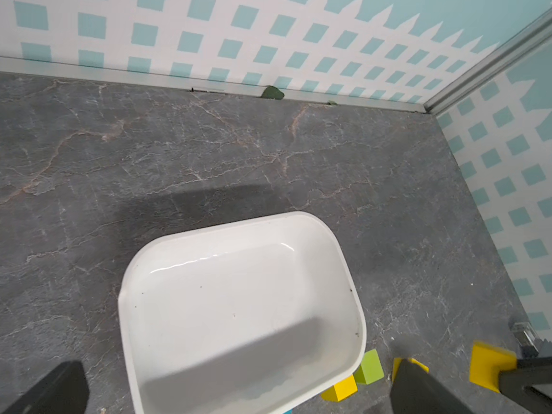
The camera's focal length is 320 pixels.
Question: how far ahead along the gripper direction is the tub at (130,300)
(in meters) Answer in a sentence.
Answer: Measured along the approach axis, the fingertips are short of the tub at (130,300) by 0.14 meters.

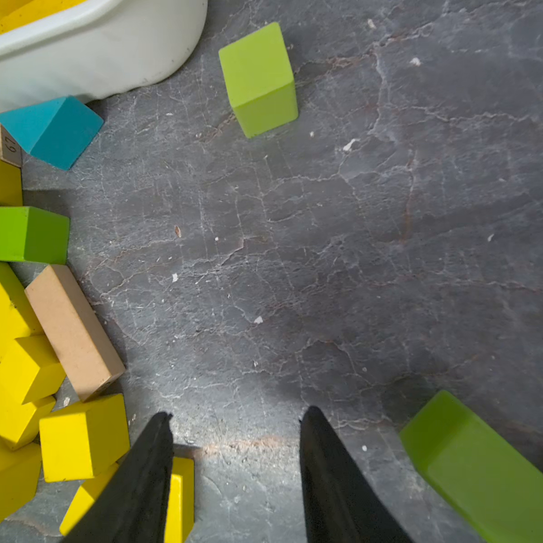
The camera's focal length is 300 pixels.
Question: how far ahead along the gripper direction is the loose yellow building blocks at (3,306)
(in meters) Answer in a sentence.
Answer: Measured along the approach axis, the fingertips are short of the loose yellow building blocks at (3,306) by 0.09 meters.

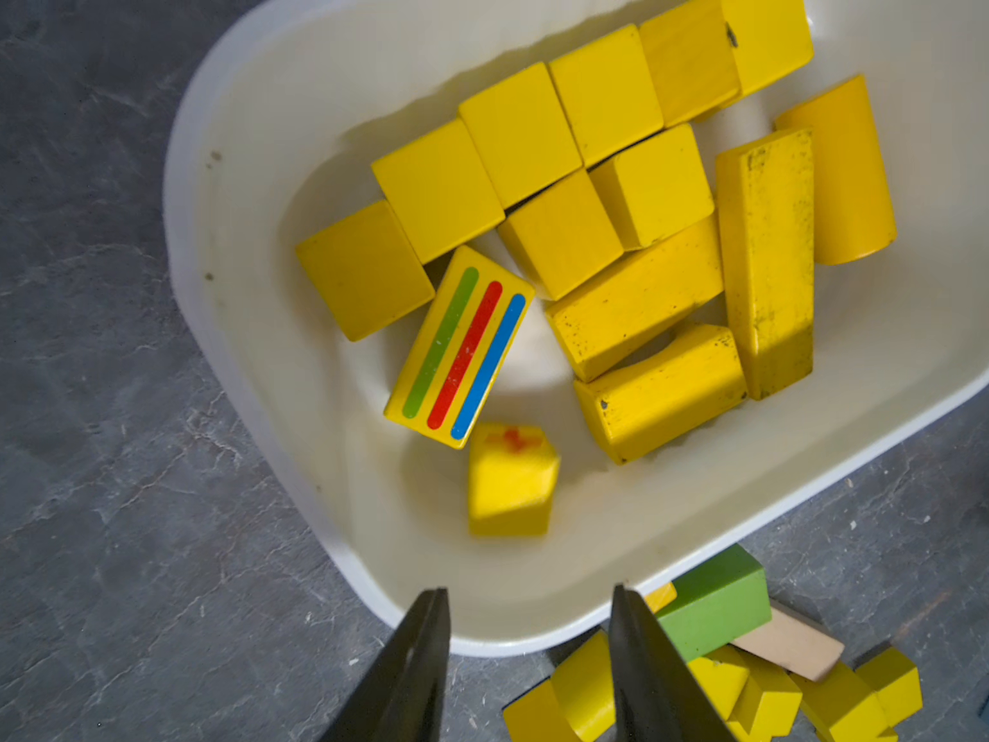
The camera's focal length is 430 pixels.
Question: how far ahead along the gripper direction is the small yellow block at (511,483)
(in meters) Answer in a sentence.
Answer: Measured along the approach axis, the fingertips are short of the small yellow block at (511,483) by 0.05 meters.

